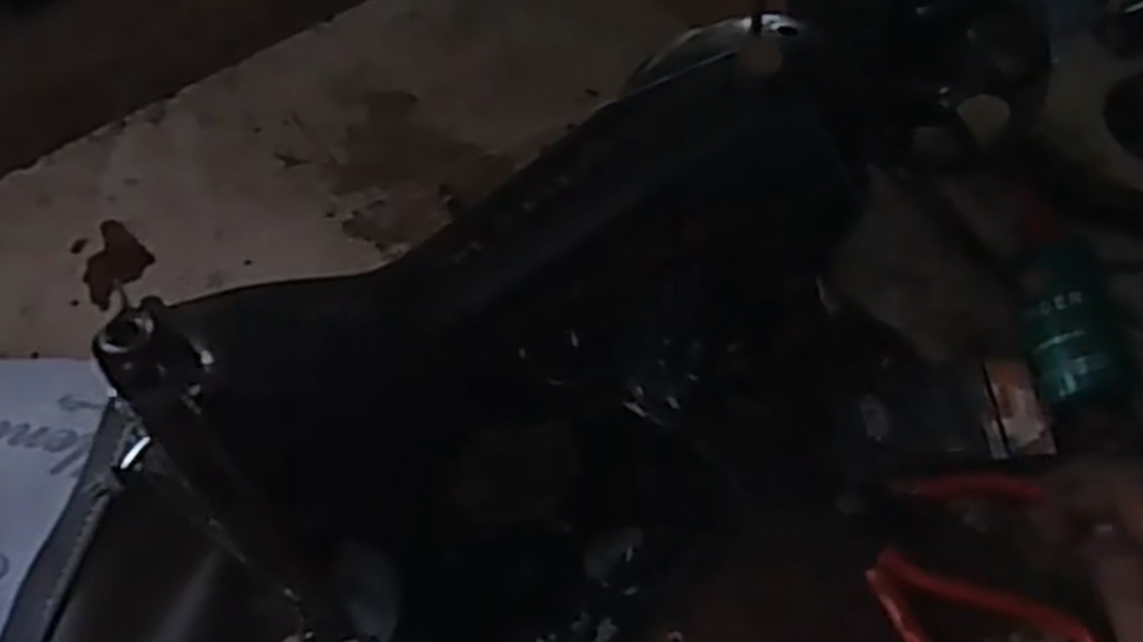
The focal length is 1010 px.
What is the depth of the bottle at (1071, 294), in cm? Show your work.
Opposite edges: (1029, 201), (1095, 403)
Real size ≈ 10.0 cm
Apparent size = sqrt((1095 - 1029)^2 + (403 - 201)^2) = 213 px
Depth = focal length * real size / apparent size = 1010 * 10.0 / 213 = 47.4 cm
